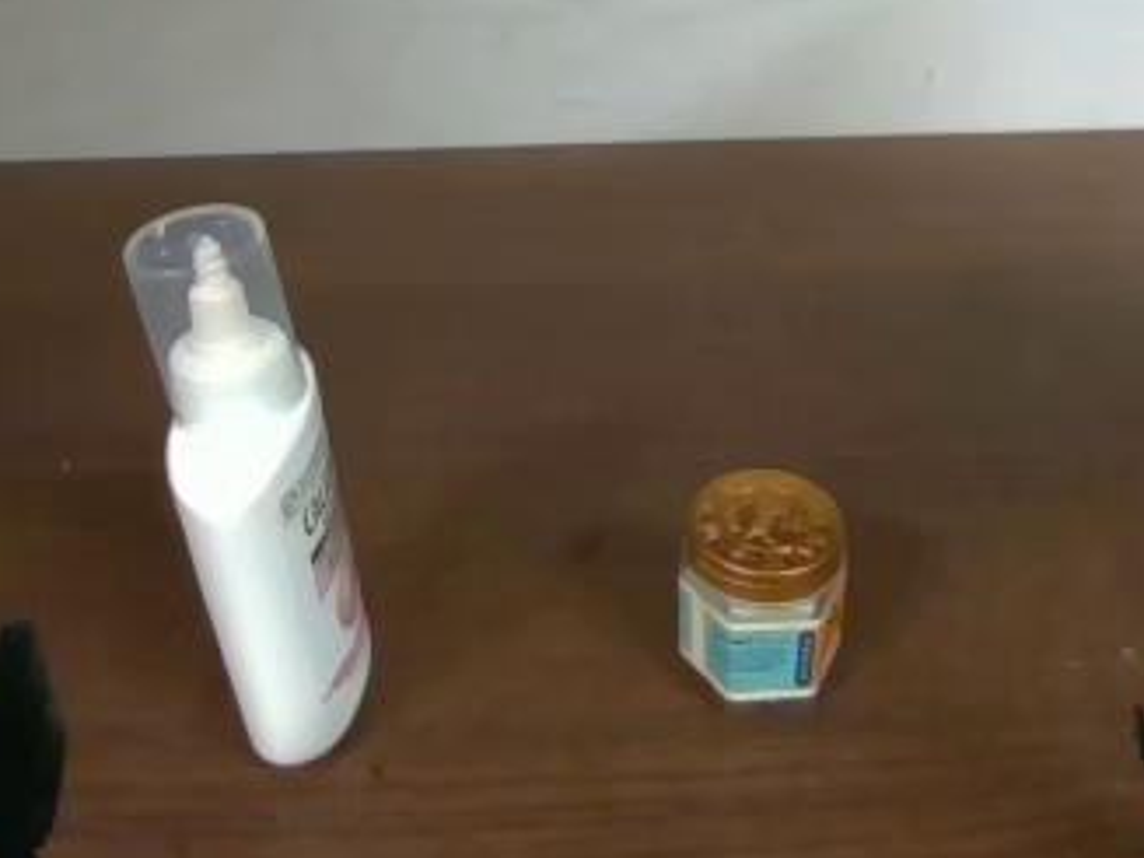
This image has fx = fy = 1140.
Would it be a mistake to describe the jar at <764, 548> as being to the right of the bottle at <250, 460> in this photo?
no

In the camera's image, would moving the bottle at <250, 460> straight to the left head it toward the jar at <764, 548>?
no

